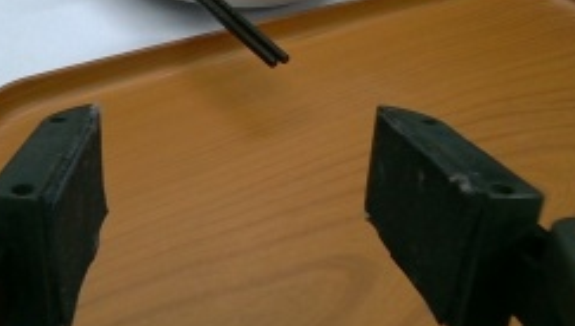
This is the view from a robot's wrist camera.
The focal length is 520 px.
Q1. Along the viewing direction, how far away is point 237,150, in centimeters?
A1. 21.7cm

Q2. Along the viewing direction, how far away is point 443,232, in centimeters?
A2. 8.7cm

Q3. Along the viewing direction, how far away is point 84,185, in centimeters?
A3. 8.3cm

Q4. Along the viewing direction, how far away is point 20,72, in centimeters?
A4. 23.9cm

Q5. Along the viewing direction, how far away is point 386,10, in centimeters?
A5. 32.1cm

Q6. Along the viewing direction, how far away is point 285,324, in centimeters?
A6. 16.6cm

